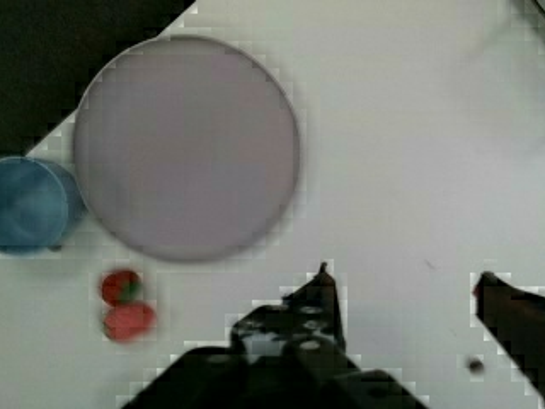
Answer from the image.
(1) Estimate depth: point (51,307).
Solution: 60 cm from the camera.
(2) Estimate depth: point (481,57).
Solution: 58 cm from the camera.
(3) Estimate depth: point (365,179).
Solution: 59 cm from the camera.
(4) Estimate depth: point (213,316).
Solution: 59 cm from the camera.
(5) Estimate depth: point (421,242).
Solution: 59 cm from the camera.
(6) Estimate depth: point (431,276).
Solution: 58 cm from the camera.
